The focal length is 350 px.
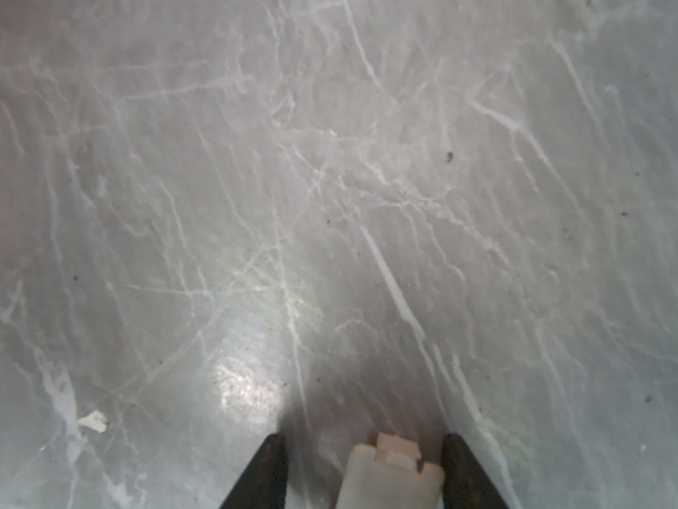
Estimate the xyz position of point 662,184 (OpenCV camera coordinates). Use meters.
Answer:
(0.085, -0.017, 0.084)

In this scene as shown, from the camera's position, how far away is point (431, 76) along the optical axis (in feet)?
0.29

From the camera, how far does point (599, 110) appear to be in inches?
3.30

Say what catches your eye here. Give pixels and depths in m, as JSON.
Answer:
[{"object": "bay cover", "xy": [386, 507], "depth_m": 0.094}]

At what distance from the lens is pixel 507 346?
0.09m

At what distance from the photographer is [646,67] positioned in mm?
82

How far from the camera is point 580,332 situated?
89 millimetres

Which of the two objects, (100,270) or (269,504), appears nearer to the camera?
(269,504)

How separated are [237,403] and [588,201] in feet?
0.35

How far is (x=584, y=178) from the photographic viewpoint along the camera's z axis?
86 millimetres

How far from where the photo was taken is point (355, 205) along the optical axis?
0.303 ft

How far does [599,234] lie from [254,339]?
0.10 meters

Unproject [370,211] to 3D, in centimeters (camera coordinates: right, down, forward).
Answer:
(0.9, -1.1, 9.2)

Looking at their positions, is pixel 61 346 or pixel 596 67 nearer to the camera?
pixel 596 67

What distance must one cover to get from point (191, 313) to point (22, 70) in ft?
0.24

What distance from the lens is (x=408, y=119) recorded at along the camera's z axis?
89mm

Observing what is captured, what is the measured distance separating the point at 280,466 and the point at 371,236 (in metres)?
0.06
